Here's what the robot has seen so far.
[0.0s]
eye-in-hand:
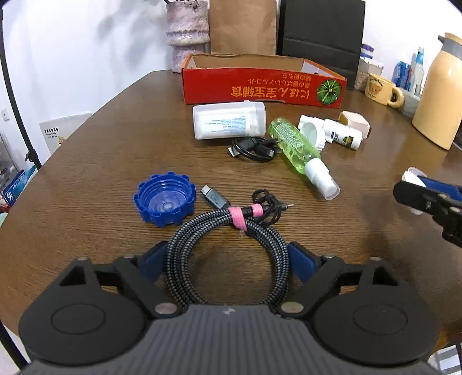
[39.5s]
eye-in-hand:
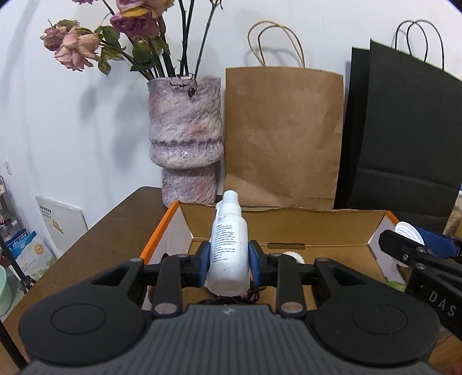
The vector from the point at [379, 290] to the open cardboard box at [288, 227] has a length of 0.246 m.
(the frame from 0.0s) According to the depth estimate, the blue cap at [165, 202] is 0.180 m from the camera.
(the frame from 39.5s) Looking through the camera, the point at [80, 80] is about 0.442 m away.
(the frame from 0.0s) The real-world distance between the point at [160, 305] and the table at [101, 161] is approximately 0.252 m.
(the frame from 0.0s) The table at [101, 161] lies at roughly 0.248 m from the camera.
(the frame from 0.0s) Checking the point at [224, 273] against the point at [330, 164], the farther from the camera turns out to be the point at [330, 164].
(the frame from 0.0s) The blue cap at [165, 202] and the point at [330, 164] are 0.199 m apart.
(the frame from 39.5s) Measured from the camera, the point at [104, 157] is 0.533 m away.
